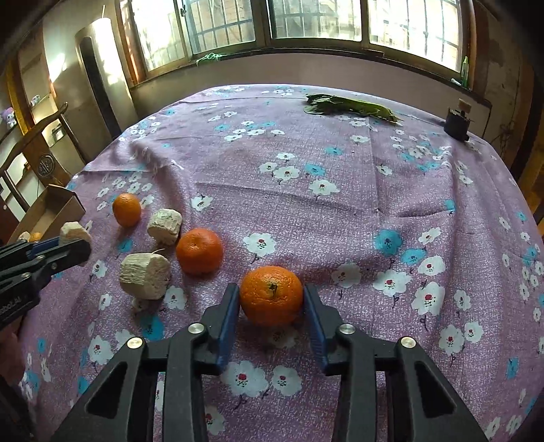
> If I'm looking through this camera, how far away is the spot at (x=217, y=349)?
6.9 cm.
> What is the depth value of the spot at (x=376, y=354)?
6.3 cm.
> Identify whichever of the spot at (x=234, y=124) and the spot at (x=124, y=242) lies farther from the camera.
The spot at (x=234, y=124).
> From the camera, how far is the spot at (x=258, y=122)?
31.5 cm.
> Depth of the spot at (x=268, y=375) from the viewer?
10.2 cm.
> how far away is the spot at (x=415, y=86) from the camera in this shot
65.4 cm.
